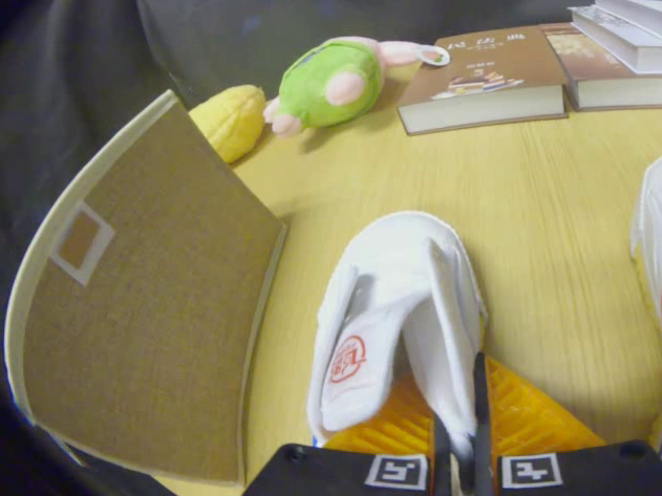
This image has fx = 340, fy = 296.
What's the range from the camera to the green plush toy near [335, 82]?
About 34.2 cm.
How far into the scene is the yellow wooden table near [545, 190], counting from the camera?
About 20.9 cm.
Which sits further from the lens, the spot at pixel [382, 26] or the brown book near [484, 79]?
The spot at pixel [382, 26].
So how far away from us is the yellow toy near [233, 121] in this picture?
About 48.3 cm.
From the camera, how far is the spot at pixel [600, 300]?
About 14.0 cm.
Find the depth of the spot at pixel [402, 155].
About 32.1 cm.
